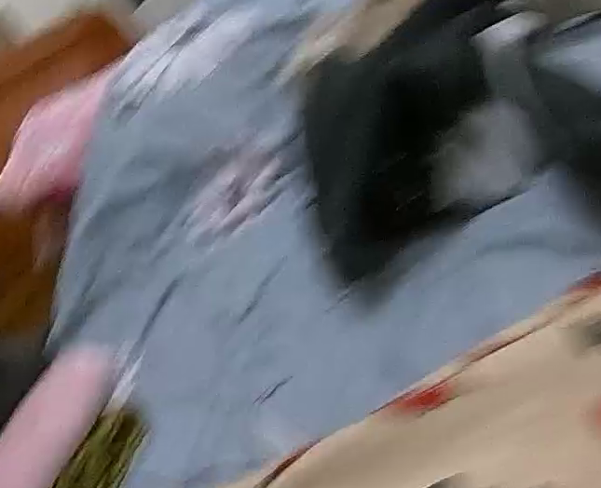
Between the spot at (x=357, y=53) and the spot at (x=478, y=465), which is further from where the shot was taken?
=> the spot at (x=357, y=53)
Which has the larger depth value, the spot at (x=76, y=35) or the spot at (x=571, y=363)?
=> the spot at (x=76, y=35)
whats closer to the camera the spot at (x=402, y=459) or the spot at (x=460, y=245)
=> the spot at (x=402, y=459)
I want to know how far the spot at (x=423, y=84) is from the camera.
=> 36.6 cm
